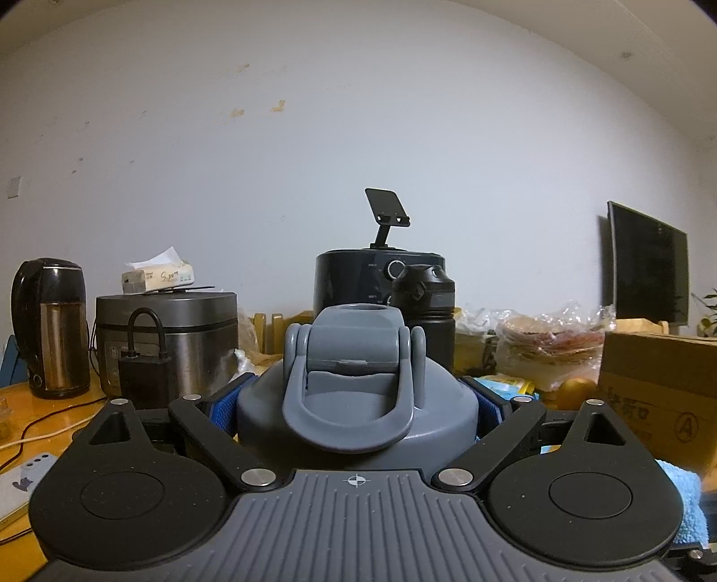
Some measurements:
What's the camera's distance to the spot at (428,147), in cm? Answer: approx. 105.2 centimetres
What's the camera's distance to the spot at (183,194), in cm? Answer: approx. 92.3 centimetres
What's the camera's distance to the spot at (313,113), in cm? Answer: approx. 98.2 centimetres
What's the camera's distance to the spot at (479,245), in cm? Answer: approx. 109.7 centimetres
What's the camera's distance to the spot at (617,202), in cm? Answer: approx. 121.3 centimetres
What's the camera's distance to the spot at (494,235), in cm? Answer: approx. 110.5 centimetres
